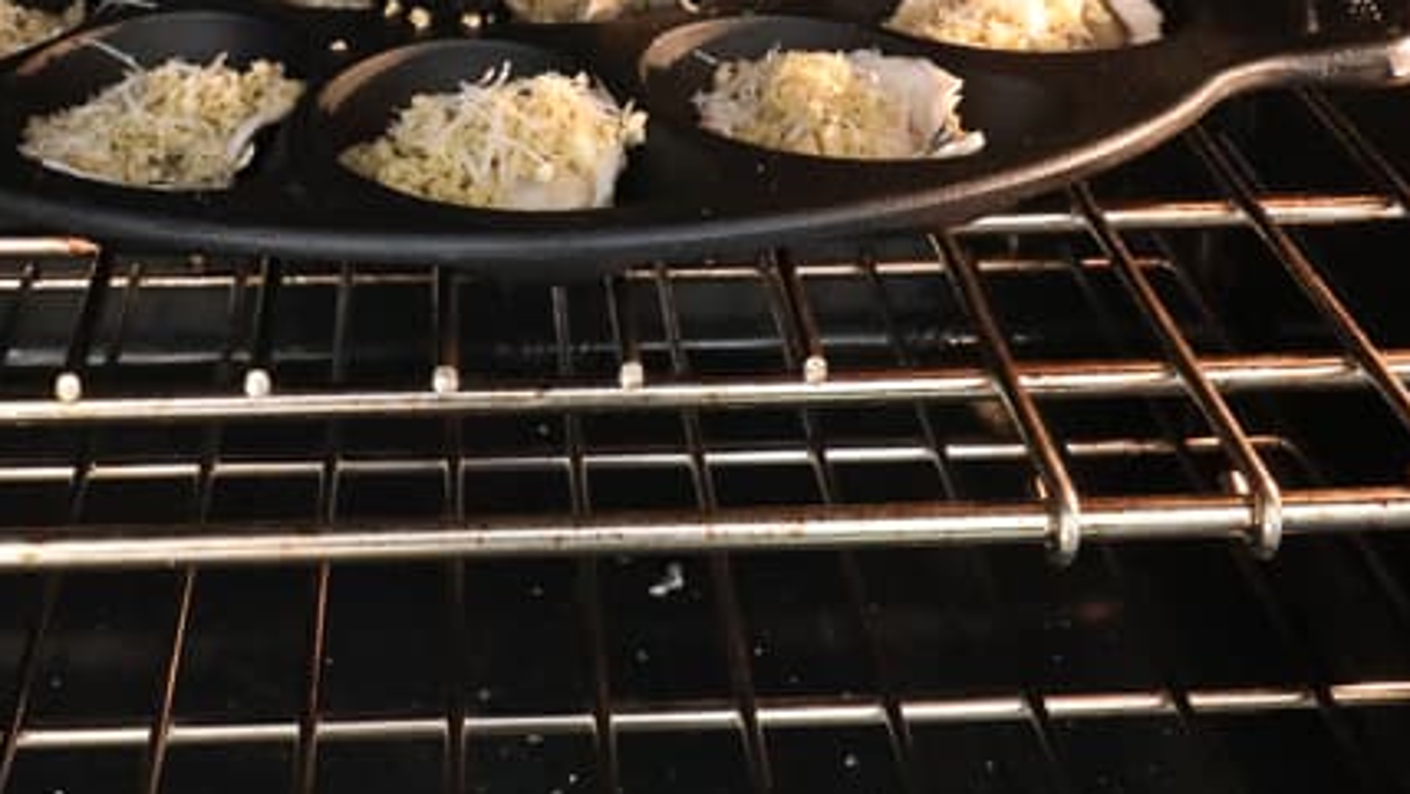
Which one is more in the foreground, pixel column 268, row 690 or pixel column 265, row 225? pixel column 265, row 225
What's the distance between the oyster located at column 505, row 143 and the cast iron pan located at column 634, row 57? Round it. 2 inches
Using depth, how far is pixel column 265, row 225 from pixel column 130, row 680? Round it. 7 inches
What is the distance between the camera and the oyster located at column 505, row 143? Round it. 27 inches
